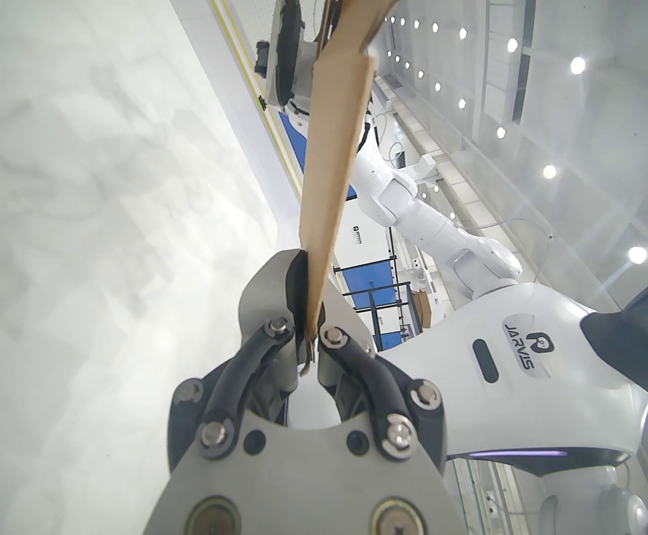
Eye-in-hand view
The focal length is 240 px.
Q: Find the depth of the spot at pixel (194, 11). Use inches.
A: 65.0
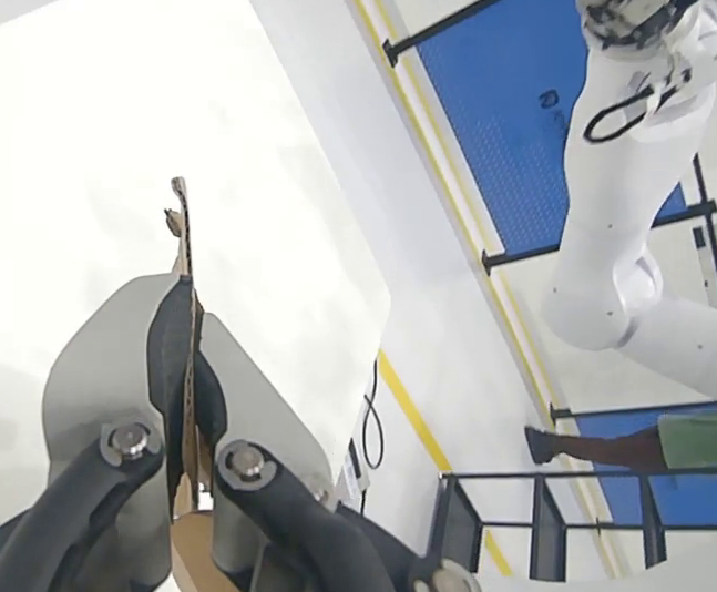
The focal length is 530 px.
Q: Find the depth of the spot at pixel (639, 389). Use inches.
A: 152.0
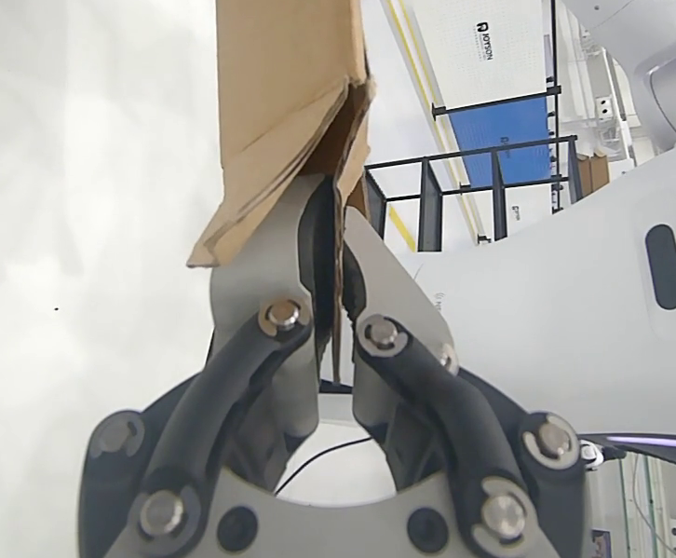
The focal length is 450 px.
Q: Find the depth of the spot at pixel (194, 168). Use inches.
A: 17.2
